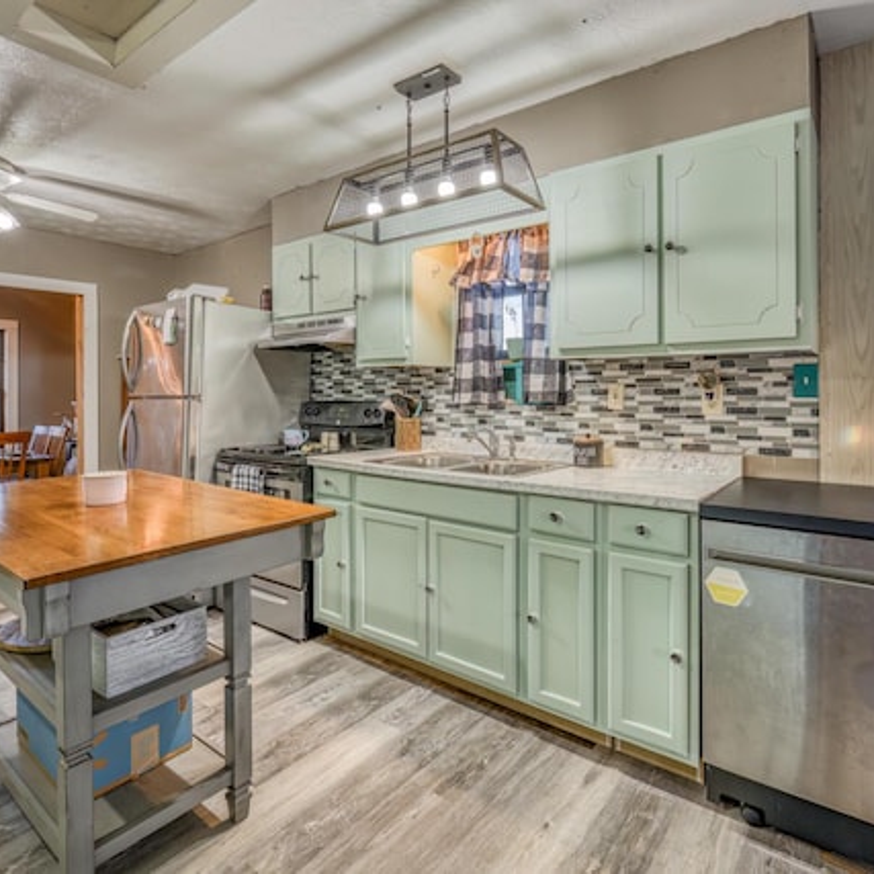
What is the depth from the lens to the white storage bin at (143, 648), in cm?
149.5
